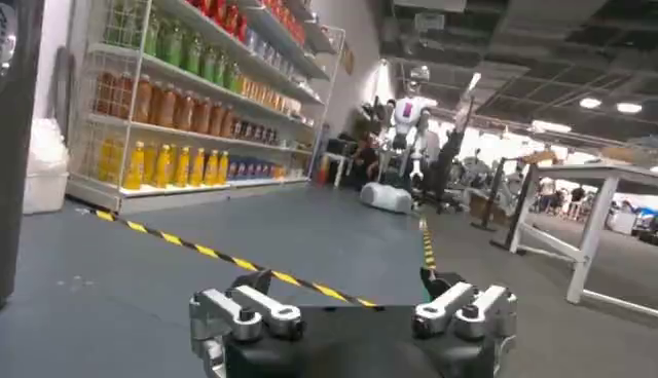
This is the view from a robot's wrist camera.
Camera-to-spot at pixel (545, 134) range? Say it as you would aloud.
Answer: Five hundred eighty-two centimetres
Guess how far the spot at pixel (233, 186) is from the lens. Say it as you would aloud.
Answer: Two hundred forty-five centimetres
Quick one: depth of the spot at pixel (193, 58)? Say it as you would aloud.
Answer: One hundred sixty-seven centimetres
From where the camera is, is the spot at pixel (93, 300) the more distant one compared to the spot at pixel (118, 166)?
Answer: Nope
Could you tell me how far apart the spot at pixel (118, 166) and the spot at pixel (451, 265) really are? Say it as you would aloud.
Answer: One hundred eighty-five centimetres
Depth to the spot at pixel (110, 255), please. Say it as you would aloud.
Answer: One hundred three centimetres
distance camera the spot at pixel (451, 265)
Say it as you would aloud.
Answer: Two hundred one centimetres
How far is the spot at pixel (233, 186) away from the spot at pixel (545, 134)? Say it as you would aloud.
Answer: Five hundred sixty-eight centimetres
